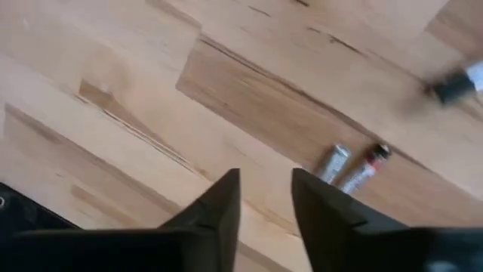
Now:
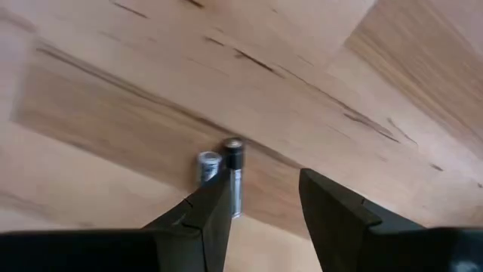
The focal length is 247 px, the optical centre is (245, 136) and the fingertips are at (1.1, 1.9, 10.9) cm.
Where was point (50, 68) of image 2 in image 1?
[205, 52]
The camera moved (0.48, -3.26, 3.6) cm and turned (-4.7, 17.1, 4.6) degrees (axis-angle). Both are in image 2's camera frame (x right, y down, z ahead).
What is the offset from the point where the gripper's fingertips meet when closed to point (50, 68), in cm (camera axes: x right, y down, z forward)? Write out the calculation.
In image 1: (205, 52)
Lens distortion: small
With the camera's turn undone = (205, 52) rotated by (4.7, -17.1, -4.6) degrees = (111, 25)
Parallax in x = 111 - 50 = 61 px
Pixels from centre = 111 - 245 = -134 px
Depth = (focal length · move right - pixels from centre · move ahead) / parallax = (247 · 0.48 - (-134) · 3.6) / 61 = (118.56 - (-482.4)) / 61 = 600.96 / 61 = 9.9 cm
Right of the camera ≈ -7.9 cm
Down from the camera ≈ -2.8 cm
Offset = (right, down, depth) - fingertips = (-7.9, -2.8, 9.9) - (1.1, 1.9, 10.9) = (-9.0, -4.7, -1.0) cm
Between the fingers? no
